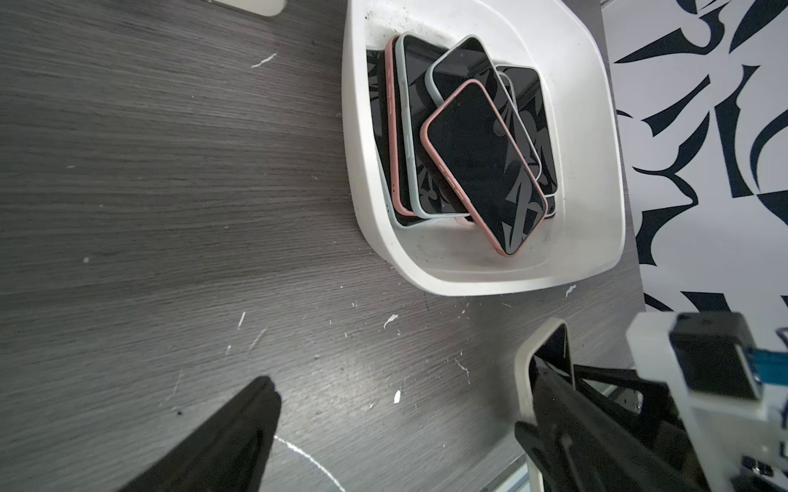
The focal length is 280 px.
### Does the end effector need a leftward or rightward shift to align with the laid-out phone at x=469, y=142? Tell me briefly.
Going by the photo, right.

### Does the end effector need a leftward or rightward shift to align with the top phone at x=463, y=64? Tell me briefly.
Going by the photo, right.

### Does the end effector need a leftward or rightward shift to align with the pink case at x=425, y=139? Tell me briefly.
Going by the photo, right.

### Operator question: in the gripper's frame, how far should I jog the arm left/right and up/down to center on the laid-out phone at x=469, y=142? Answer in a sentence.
It's 6.2 cm to the right and 4.8 cm up.

